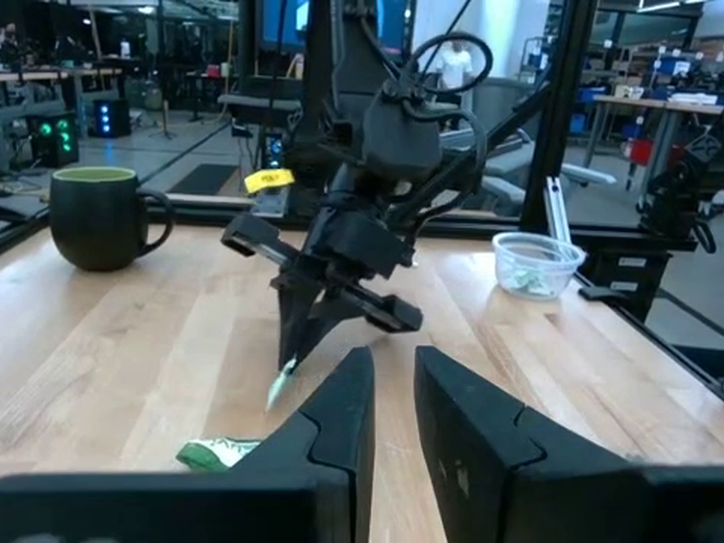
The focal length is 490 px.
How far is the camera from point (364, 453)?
0.234ft

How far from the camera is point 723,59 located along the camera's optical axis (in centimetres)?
386.6

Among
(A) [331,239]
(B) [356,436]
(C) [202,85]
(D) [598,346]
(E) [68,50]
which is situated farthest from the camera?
(C) [202,85]

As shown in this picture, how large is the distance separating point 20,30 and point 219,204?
12.481ft

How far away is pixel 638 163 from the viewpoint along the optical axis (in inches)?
162.54

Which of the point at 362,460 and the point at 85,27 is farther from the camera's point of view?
the point at 85,27

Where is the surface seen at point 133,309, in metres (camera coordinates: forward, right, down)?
(0.470, -0.225, 0.038)

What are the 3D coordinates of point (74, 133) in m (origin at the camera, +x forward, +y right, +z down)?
(3.849, -2.325, -1.116)

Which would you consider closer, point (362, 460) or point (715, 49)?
point (362, 460)

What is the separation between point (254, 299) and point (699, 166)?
68.6 cm

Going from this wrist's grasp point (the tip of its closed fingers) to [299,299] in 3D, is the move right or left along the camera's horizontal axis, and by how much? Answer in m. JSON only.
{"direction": "left", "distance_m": 0.056}

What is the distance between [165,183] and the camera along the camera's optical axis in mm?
3208

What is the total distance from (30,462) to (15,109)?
419.0 centimetres

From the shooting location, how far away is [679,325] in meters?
2.239

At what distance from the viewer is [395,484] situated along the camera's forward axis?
30.3cm

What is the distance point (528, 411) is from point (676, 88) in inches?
186.84

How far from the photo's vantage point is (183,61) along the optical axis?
451.2 centimetres

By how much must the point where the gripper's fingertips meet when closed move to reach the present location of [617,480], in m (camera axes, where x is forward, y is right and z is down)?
(-0.070, 0.014, -0.003)

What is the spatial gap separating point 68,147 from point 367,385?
4.427m

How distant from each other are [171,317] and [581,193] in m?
3.746

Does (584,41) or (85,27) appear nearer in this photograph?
(584,41)

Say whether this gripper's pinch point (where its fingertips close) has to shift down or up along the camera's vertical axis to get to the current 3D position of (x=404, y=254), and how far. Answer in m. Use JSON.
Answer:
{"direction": "up", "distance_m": 0.033}

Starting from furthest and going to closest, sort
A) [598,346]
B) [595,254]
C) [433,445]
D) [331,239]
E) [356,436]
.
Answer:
1. [595,254]
2. [598,346]
3. [331,239]
4. [433,445]
5. [356,436]

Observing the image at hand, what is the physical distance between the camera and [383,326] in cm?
45.7

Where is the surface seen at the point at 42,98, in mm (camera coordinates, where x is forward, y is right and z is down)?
(3879, -2612, -1413)

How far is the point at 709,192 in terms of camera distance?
0.759 m

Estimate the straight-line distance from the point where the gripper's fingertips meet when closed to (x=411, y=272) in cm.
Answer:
51.9
